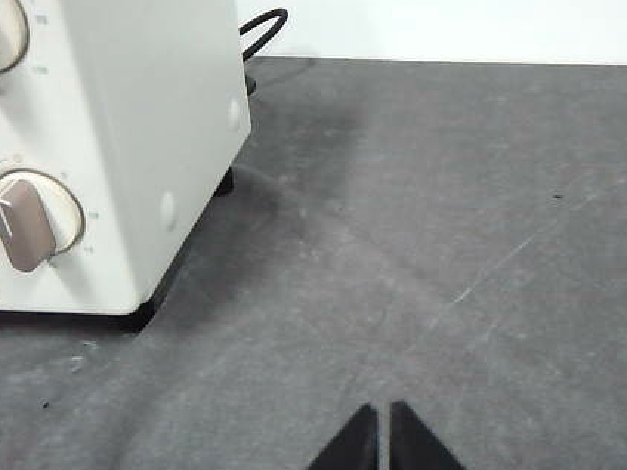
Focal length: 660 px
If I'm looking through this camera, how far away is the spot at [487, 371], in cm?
around 29.7 cm

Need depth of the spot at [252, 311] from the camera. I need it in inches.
around 13.7 in

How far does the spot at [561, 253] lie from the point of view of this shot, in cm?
around 37.5 cm

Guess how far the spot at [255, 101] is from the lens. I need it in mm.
around 615 mm

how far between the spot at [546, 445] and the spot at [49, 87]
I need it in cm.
around 23.2 cm

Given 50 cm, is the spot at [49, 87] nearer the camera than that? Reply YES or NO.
YES

